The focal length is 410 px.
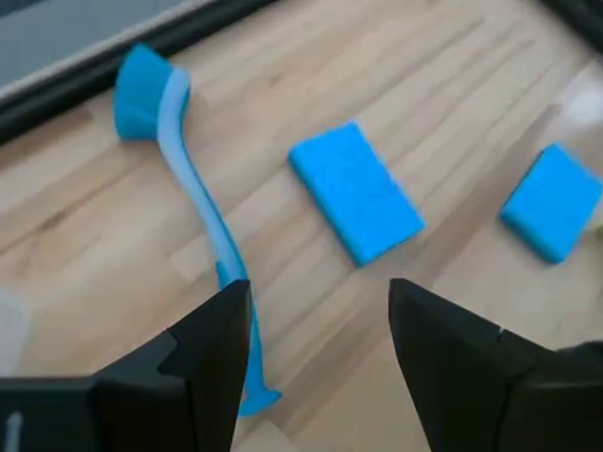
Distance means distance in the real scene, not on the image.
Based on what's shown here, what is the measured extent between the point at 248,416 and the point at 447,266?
7.39 inches

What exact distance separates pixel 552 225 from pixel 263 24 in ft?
1.008

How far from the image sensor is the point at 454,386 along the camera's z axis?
74 mm

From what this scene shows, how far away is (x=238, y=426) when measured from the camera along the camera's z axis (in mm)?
244

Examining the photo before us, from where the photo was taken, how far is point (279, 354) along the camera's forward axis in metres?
0.266

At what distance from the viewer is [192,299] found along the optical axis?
0.264 meters

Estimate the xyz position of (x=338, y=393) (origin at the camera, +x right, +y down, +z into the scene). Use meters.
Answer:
(0.024, 0.111, 0.268)

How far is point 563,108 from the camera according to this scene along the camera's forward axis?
43.2 centimetres

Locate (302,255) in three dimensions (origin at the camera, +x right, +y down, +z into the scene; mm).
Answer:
(0, 22, 296)

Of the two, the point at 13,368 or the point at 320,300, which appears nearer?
the point at 13,368

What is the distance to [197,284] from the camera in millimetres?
268

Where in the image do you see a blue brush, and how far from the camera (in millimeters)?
(189,188), 273 millimeters

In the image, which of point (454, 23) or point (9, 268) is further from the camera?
point (454, 23)

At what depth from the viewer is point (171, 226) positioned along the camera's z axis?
0.912ft

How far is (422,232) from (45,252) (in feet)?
0.891

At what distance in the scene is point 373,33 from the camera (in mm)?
400

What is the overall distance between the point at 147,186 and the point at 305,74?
17.1 cm

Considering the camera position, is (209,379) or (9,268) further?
(9,268)
